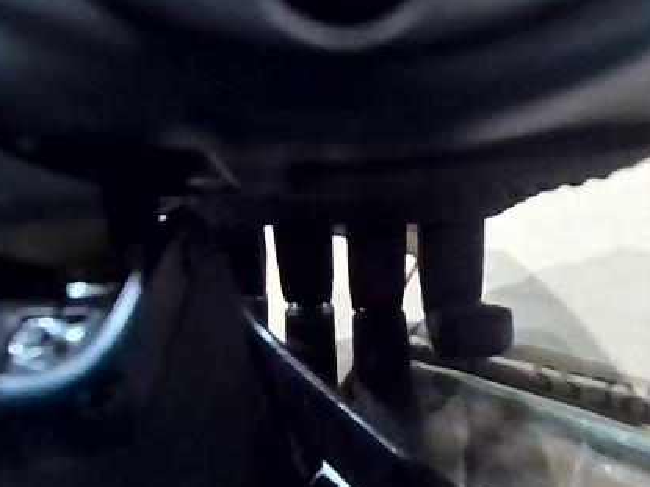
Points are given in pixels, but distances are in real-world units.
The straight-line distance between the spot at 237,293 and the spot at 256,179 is two centimetres.
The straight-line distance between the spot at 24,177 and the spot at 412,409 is ten centimetres.
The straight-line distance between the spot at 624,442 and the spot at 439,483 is seven centimetres.
